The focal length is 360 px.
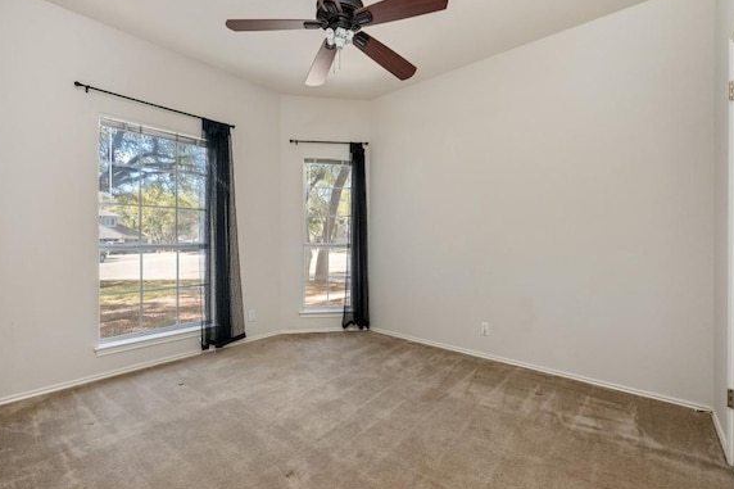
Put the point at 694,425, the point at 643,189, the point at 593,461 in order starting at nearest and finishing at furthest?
the point at 593,461, the point at 694,425, the point at 643,189

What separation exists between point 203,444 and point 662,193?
3.43 m

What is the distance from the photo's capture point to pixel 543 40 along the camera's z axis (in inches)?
119

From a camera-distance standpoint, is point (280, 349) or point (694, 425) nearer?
point (694, 425)

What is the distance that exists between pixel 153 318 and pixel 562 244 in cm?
374

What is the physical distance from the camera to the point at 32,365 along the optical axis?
2.62 metres

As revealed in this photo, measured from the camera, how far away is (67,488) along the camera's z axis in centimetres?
169

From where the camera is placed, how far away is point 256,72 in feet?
12.2

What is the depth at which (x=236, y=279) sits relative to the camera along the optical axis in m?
3.79

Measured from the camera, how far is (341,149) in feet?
14.3

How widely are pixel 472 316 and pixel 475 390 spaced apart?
36.8 inches

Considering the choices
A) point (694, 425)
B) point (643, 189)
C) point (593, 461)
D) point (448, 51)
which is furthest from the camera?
point (448, 51)

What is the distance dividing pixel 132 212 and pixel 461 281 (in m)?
3.15

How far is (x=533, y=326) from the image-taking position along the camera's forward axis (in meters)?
3.14

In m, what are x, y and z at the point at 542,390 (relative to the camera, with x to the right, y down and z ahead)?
(1.34, 1.12, 2.72)

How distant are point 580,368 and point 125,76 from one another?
14.8 ft

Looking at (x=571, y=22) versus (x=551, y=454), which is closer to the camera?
(x=551, y=454)

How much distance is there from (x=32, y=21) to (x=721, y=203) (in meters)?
4.74

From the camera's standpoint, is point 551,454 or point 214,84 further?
point 214,84

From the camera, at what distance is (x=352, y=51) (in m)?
3.24

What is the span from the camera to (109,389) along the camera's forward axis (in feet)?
9.03

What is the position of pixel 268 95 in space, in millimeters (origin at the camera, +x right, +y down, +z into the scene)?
(-1140, -1736, 4153)

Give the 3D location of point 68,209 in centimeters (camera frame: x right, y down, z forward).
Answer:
(-230, -27, 278)
